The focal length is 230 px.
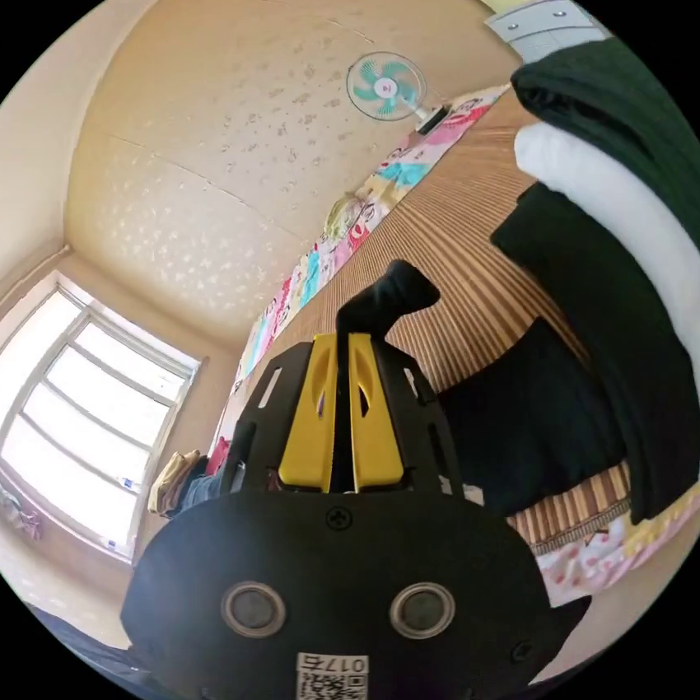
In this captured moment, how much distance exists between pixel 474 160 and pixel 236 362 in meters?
2.340

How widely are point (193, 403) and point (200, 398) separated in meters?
0.083

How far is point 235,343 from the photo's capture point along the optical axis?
2178mm

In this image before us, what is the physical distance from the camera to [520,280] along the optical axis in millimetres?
228

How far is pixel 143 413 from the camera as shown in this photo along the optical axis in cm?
147.6

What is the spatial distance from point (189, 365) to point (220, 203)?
1.531m

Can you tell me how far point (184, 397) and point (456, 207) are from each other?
2.181m

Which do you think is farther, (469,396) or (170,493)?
(170,493)

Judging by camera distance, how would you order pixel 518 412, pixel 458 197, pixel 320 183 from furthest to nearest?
pixel 320 183 > pixel 458 197 > pixel 518 412

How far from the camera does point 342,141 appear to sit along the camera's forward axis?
105.6 centimetres

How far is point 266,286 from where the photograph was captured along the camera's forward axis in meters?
1.770

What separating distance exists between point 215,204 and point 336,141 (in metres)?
0.937

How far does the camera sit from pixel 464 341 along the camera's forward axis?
0.269m

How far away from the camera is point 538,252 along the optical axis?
0.168m

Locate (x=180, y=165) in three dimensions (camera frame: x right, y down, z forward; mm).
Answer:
(-1162, -1276, 1000)

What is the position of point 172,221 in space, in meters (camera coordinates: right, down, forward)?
(-1.367, -0.990, 1.281)

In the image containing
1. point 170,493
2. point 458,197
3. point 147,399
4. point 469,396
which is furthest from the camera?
point 147,399

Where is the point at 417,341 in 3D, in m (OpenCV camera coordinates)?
(0.102, -0.013, 0.336)

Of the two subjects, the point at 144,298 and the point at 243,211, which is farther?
the point at 144,298

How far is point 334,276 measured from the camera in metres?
0.843

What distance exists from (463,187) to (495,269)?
0.950 feet

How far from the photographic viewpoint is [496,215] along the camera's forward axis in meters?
0.298

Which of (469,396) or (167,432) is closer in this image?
(469,396)
